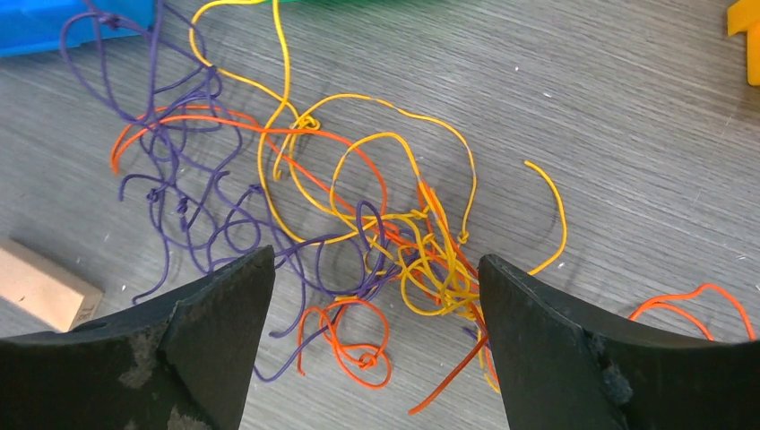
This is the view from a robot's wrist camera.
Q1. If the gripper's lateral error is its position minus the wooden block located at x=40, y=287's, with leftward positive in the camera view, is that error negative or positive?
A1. Negative

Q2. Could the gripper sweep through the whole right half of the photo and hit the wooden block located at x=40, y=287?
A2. No

